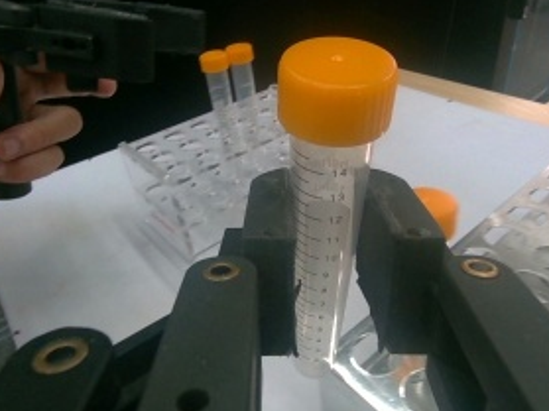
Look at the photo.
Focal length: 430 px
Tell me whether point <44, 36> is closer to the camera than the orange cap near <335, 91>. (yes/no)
no

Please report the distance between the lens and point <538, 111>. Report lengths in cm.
50.1cm

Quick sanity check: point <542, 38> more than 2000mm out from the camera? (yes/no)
no

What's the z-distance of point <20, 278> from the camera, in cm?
33.1cm

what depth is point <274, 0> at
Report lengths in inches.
42.6in

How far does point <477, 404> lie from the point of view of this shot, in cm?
6.2cm

